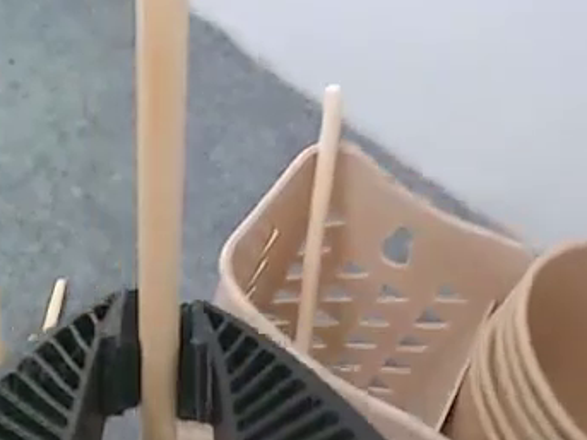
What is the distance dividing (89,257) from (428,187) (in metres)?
0.222

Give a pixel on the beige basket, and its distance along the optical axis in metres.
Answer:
[341,281], 0.289 metres

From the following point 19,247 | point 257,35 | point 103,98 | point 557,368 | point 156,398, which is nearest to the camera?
point 156,398

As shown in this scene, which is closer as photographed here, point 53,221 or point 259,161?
point 53,221

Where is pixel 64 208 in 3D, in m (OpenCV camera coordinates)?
(-0.119, -0.006, 0.392)

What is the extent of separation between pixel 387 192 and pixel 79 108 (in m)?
0.241

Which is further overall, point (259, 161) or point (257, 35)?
point (257, 35)

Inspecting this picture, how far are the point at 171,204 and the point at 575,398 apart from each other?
0.600 feet

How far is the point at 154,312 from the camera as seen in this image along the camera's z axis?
0.119 m

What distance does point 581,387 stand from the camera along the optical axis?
251 mm

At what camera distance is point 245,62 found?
0.500 meters

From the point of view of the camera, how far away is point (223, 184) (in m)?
0.432

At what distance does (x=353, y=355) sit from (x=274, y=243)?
0.081m

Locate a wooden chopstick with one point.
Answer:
(165, 23)

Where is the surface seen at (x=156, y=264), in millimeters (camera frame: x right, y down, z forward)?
(-21, 7, 117)

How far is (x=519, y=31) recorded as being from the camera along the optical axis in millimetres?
423

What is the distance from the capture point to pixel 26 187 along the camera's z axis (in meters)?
0.392

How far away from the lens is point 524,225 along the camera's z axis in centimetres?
48.5

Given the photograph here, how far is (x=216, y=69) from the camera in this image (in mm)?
489
